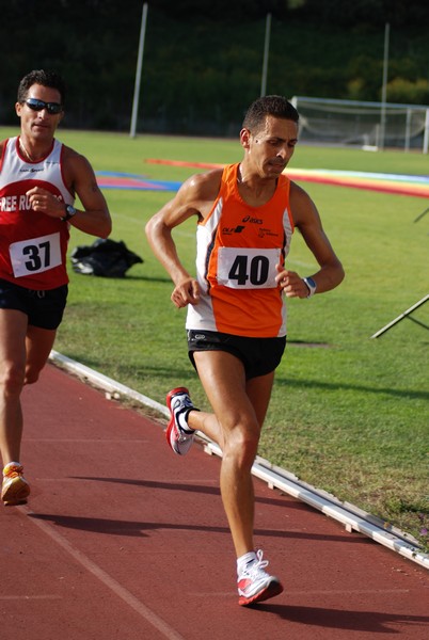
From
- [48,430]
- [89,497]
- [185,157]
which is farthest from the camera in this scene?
[185,157]

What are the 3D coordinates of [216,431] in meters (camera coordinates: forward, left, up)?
(5.76, -0.01, -0.52)

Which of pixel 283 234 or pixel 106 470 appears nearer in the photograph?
pixel 283 234

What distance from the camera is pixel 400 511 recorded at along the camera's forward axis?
648cm

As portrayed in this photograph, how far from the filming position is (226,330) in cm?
543

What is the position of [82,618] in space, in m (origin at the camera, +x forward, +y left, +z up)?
(4.76, 0.51, -1.16)

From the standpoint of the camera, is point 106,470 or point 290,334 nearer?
point 106,470

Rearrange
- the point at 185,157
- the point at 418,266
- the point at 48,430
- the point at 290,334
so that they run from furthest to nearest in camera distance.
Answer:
the point at 185,157
the point at 418,266
the point at 290,334
the point at 48,430

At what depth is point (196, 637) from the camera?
461cm

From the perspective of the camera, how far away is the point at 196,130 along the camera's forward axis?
79.8 m

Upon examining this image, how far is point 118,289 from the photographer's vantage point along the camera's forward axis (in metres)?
14.9

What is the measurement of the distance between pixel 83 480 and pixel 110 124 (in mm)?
70813

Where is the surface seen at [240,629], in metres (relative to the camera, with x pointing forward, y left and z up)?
(4.74, -0.10, -1.20)

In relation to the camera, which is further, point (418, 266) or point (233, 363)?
point (418, 266)

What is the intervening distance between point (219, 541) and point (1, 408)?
53.3 inches

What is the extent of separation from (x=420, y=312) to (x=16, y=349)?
860cm

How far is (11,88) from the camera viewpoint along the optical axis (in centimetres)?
7800

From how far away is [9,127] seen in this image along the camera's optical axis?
65562 mm

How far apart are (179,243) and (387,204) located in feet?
37.7

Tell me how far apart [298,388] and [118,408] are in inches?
67.5

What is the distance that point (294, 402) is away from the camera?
9.29 metres

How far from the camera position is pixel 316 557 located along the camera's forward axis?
5.71 metres

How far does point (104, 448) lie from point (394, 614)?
3040mm
